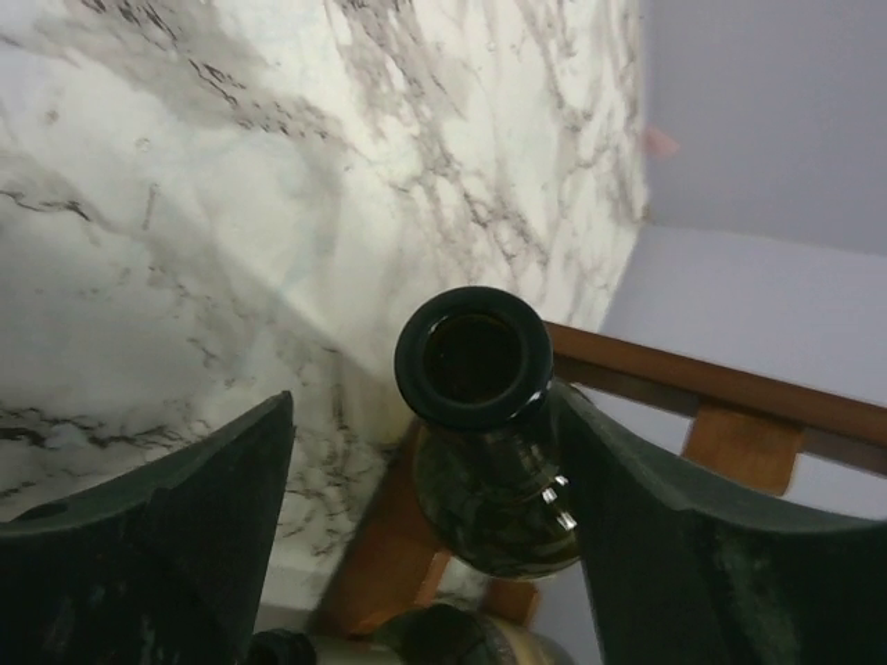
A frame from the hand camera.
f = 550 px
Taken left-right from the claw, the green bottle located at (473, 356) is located 1.1 centimeters to the right.
